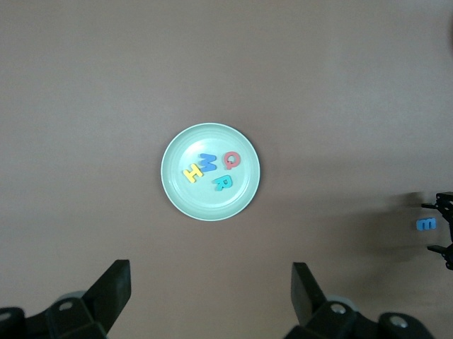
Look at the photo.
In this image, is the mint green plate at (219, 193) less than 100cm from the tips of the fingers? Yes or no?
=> yes
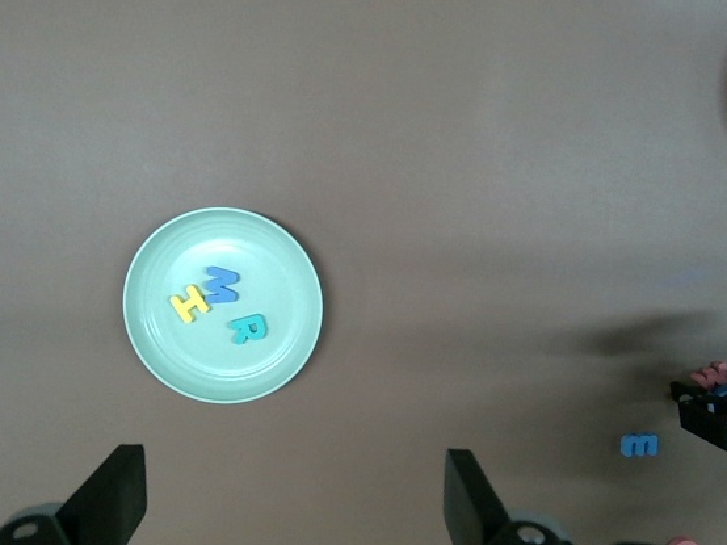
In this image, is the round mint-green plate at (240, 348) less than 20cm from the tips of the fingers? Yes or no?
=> no
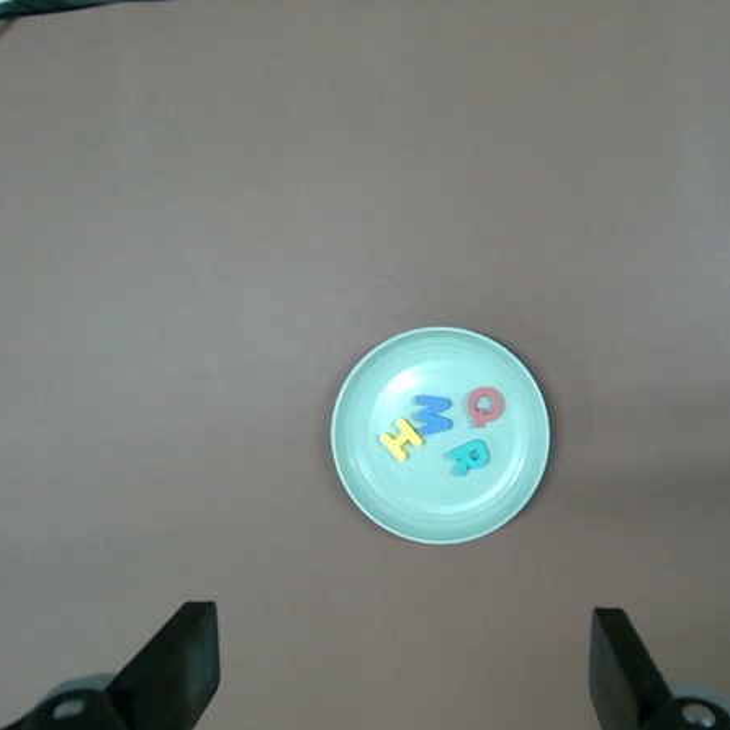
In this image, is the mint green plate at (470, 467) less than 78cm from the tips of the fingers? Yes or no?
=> yes
